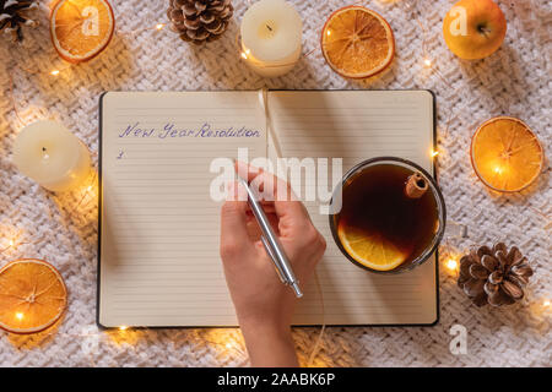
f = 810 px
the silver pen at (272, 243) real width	11 millimeters
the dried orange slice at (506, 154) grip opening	64 millimeters
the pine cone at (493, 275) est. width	61 millimeters
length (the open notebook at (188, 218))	282 millimeters
